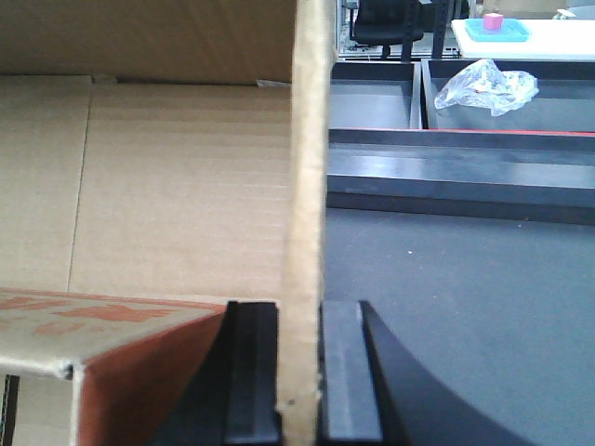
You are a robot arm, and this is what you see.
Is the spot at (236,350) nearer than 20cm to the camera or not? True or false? True.
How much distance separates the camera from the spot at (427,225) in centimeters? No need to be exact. 77
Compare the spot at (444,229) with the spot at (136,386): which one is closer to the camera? spot at (136,386)
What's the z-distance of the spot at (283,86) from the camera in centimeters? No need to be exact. 31
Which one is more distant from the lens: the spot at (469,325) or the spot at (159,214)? spot at (469,325)
